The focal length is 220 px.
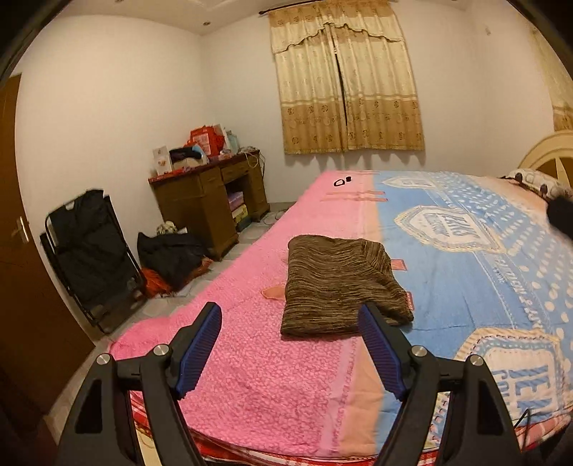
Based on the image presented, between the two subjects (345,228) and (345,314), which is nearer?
(345,314)

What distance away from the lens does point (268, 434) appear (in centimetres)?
16.6

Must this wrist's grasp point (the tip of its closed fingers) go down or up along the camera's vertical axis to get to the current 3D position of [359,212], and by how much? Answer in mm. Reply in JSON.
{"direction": "up", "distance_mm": 141}

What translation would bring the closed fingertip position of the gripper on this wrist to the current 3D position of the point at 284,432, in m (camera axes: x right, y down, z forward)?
(-0.004, 0.156, 0.037)

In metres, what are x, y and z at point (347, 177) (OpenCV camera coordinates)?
(0.329, -0.386, 1.158)

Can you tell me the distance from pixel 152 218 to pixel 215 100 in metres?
1.630

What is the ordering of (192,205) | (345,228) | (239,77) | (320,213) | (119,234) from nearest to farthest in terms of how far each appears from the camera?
1. (345,228)
2. (320,213)
3. (119,234)
4. (192,205)
5. (239,77)

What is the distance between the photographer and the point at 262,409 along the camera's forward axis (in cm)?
19.4

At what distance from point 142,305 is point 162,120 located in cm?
158.8

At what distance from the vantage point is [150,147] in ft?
4.742

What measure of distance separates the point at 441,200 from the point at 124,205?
1905 mm

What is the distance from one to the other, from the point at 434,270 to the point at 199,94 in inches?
105.11

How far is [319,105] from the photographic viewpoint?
1.865 metres

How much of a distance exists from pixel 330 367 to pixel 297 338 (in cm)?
6.3

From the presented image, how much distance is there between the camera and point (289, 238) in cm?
54.8

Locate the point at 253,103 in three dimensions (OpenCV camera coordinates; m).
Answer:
(-0.395, -1.592, 2.043)

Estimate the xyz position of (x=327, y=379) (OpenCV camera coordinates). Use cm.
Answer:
(4.5, 15.1, 21.8)

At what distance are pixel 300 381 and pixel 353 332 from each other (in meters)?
0.097

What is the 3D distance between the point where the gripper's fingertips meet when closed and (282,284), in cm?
25.3

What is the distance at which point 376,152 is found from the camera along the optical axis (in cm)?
200.2

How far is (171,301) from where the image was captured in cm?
132.3

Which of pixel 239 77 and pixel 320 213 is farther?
pixel 239 77

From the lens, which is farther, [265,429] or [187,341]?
[265,429]

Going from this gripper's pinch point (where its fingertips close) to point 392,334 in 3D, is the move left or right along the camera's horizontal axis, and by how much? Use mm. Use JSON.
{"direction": "right", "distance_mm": 43}

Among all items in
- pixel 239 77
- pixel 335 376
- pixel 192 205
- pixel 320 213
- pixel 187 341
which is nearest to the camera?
pixel 187 341

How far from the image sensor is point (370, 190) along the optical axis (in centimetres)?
86.8

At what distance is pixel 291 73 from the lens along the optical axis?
175.9 cm
